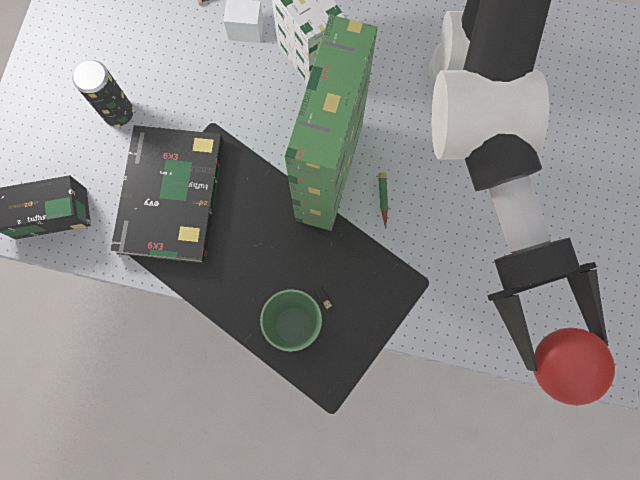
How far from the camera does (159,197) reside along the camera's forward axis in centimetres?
97.7

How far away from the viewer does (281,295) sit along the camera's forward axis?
88.8cm

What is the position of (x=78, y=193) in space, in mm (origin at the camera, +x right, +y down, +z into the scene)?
(-375, -72, 966)

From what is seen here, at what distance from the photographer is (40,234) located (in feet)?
3.25

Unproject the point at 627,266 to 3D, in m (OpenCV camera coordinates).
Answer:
(0.484, 0.042, 0.979)

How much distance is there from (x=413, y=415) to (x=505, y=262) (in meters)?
1.07

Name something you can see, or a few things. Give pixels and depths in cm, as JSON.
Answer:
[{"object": "can", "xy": [103, 92], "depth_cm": 91.9}, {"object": "book", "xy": [168, 194], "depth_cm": 97.8}]

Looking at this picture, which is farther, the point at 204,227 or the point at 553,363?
the point at 204,227

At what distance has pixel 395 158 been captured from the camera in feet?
3.34

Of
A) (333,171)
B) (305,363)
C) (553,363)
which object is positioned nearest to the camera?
(553,363)

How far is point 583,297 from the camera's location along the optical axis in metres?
0.62

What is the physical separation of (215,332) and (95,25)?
0.83 m

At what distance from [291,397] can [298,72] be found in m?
0.88

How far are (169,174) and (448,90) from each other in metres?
0.54

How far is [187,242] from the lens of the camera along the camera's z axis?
961mm

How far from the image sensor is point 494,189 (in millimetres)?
618

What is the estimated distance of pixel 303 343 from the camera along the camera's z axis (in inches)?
35.49

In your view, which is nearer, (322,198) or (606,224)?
(322,198)
